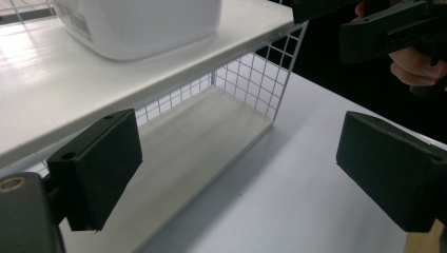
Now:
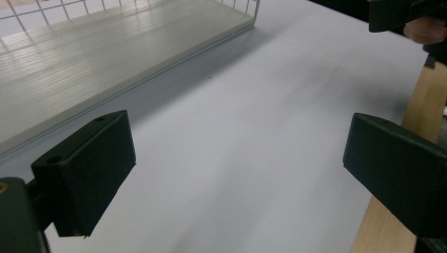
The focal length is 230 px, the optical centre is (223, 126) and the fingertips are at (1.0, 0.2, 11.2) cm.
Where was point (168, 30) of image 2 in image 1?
[201, 144]
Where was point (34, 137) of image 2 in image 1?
out of view
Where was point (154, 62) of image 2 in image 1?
[195, 189]
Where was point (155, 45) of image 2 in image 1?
[192, 167]
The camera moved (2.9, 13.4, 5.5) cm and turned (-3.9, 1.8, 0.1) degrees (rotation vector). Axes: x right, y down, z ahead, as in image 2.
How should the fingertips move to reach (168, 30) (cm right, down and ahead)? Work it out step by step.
Same point in image 1: (201, 144)
Lens distortion: small
Corrected for the turn = (201, 144) rotated by (3.9, -1.8, -0.1) degrees = (194, 128)
Parallax in y = 128 − 30 = 98 px
Pixels from centre = 128 − 126 = 2 px
Depth = (focal length × move down − pixels from centre × move ahead) ÷ parallax = (230 × 13.4 − 2 × 5.5) ÷ 98 = (3082 − 11) ÷ 98 = 3071 ÷ 98 = 31.3 cm
Right of the camera ≈ -7.6 cm
Down from the camera ≈ -13.3 cm
From the fingertips = (right, down, depth) − fingertips = (-7.6, -13.3, 31.3) − (1.0, 0.2, 11.2) = (-8.6, -13.5, 20.1) cm
Between the fingers? no
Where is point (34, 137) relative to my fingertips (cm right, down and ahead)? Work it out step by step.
Same point in image 1: out of view, so can't triangulate
Estimated depth ≈ 18.3 cm
Right of the camera ≈ -15.3 cm
Down from the camera ≈ 0.9 cm
From the fingertips = (right, down, depth) − fingertips = (-15.3, 0.9, 18.3) − (1.0, 0.2, 11.2) = (-16.3, 0.7, 7.1) cm
Between the fingers? no
